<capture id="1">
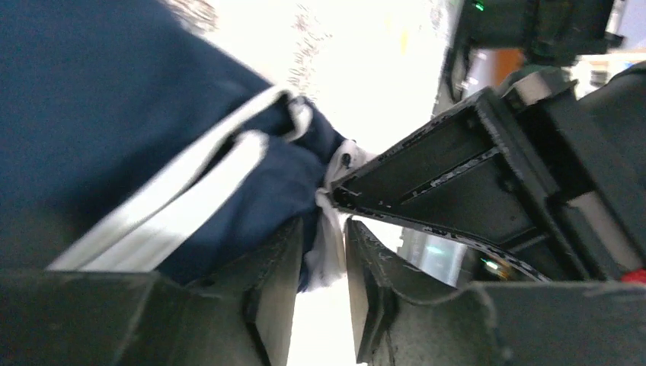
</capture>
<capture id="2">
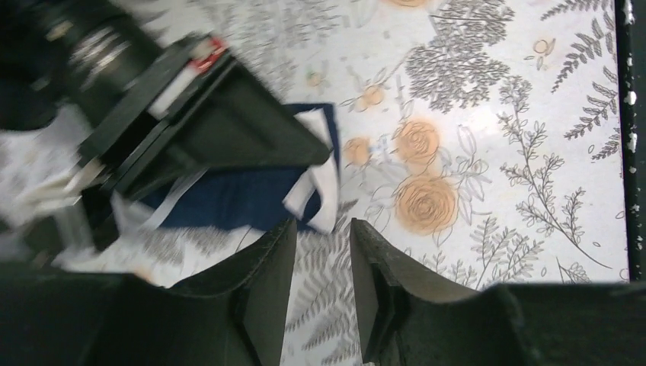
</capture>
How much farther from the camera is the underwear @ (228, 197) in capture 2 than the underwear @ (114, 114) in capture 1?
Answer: 6.1 inches
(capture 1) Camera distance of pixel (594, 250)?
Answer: about 4.3 inches
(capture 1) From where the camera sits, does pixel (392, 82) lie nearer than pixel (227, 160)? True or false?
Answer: false
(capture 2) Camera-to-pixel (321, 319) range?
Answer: about 9.5 inches
